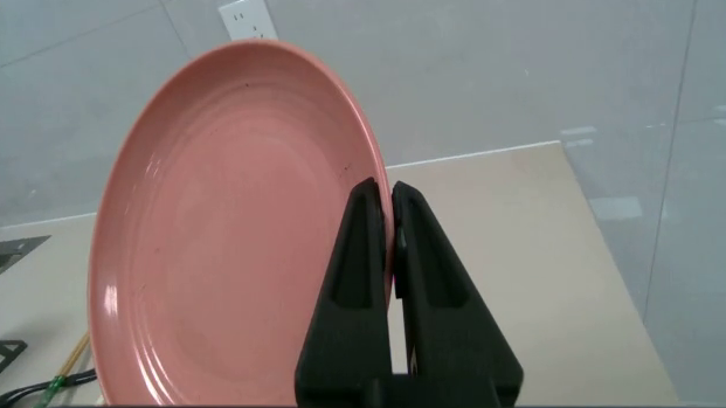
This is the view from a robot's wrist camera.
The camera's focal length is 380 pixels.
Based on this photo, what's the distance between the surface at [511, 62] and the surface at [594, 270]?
34.4 cm
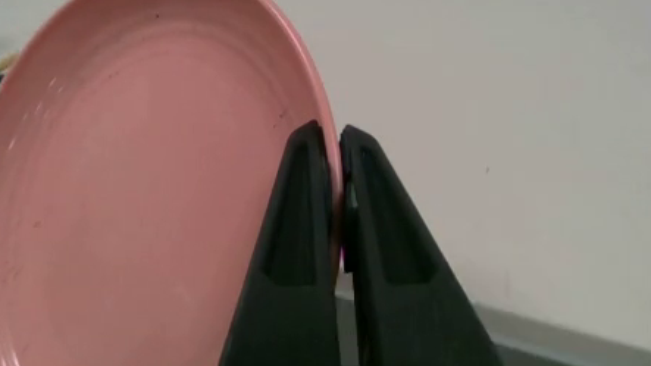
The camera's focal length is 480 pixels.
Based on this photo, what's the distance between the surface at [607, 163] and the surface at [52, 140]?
28.6 cm
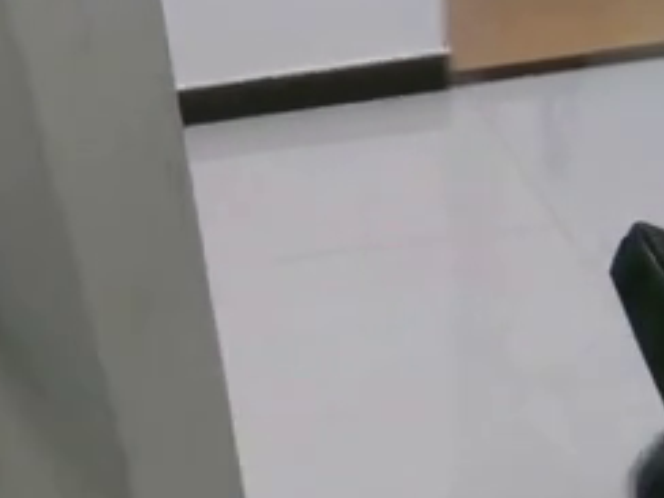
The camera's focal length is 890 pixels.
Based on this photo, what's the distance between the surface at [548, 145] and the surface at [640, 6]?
89.9 cm
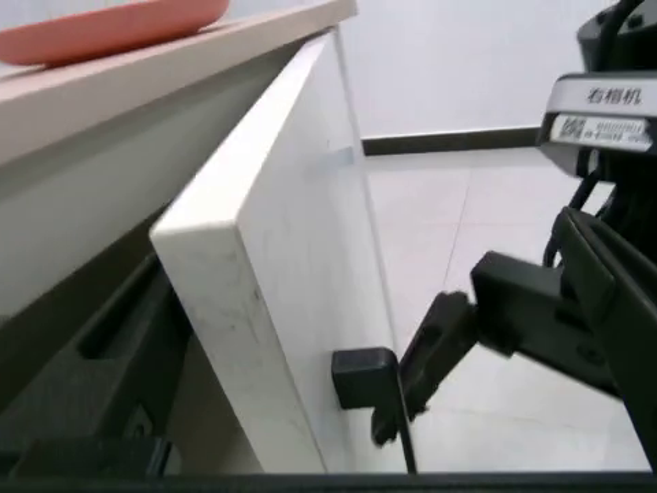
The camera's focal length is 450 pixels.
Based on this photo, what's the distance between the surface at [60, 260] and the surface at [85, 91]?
8.7 cm
